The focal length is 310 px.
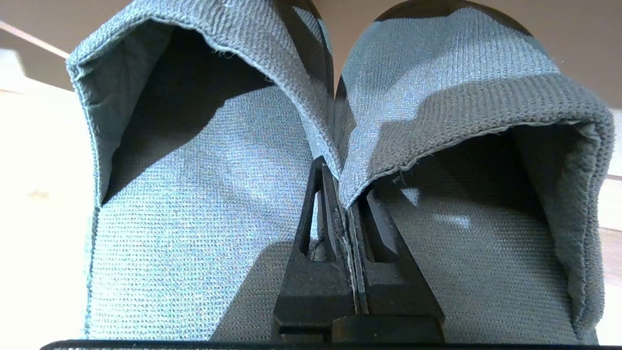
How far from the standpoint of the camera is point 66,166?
60.7 cm

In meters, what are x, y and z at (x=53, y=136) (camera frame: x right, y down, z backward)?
(-0.521, -0.077, -0.622)

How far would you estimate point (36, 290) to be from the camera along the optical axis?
59.6 cm

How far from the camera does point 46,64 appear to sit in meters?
0.543

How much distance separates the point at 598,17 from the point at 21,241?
990 mm

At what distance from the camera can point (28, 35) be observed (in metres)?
0.548

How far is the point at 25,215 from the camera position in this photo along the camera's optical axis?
61.6cm

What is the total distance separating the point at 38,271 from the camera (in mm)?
600

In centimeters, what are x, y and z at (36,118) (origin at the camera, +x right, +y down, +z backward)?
(-56.7, -11.5, -63.6)

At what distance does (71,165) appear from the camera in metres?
0.601

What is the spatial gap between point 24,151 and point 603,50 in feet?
3.173

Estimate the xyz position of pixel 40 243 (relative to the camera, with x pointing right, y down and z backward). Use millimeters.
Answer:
(-532, 135, -604)

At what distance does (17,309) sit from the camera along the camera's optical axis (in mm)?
597

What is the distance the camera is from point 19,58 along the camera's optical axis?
0.559 m
